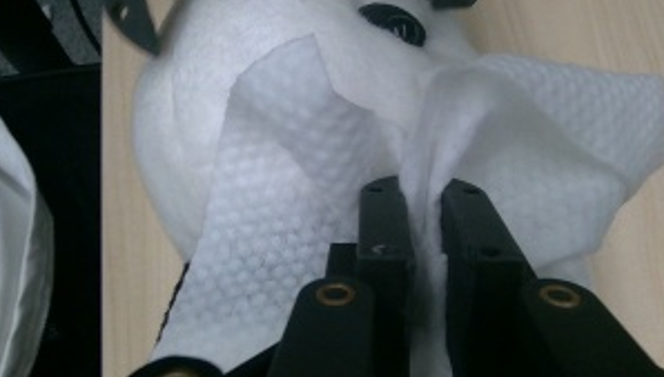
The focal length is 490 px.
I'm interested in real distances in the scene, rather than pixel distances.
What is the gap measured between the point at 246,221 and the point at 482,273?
5.3cm

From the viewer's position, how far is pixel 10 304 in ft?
0.971

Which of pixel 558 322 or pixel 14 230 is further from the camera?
pixel 14 230

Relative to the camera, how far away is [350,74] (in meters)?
0.132

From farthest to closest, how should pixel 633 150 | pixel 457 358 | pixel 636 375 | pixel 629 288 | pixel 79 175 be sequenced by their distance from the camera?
pixel 79 175 → pixel 629 288 → pixel 633 150 → pixel 457 358 → pixel 636 375

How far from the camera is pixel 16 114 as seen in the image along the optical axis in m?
0.370

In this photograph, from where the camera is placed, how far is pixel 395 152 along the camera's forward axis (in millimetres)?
112

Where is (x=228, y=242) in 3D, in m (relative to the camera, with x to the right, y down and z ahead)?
(-0.021, 0.011, 0.102)

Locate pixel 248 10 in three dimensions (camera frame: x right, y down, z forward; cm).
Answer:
(-2.4, -5.1, 14.1)

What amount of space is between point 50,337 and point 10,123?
15.5cm

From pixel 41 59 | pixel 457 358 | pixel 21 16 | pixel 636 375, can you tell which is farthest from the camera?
pixel 41 59

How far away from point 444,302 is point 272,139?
1.97 inches

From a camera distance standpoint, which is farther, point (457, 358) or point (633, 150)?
point (633, 150)

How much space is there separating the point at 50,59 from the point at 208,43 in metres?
0.477

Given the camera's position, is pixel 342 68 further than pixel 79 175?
No

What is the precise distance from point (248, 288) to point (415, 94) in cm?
6.1

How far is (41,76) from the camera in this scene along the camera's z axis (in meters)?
0.483

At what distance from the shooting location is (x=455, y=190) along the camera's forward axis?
0.096 metres

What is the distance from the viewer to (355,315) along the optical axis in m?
0.064

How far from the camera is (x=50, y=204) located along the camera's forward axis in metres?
0.346

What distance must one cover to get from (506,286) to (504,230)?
0.011m

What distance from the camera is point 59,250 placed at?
1.113 ft

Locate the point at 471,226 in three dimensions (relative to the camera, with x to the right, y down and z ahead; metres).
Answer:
(0.024, 0.006, 0.081)
